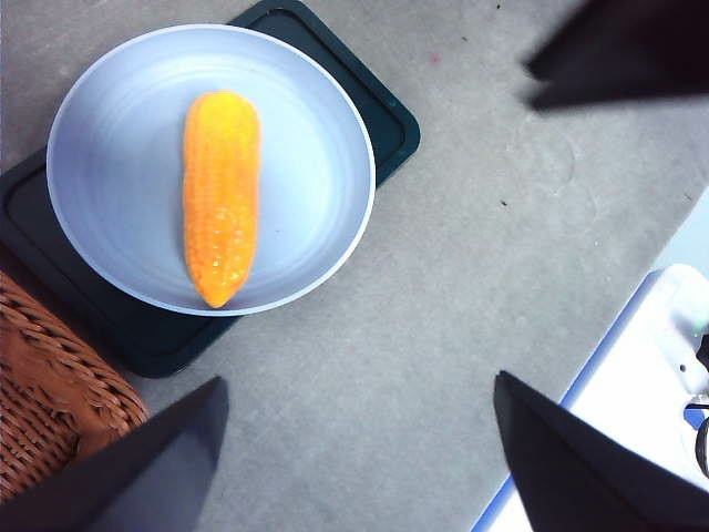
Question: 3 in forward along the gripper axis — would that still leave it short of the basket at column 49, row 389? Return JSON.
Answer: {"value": true}

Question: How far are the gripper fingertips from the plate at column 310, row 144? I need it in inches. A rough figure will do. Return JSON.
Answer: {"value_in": 11}

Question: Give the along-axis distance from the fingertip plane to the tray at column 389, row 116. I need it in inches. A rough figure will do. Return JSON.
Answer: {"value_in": 12}

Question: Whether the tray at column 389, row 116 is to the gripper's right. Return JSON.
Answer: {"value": true}

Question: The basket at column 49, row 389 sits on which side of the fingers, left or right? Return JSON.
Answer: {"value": "left"}

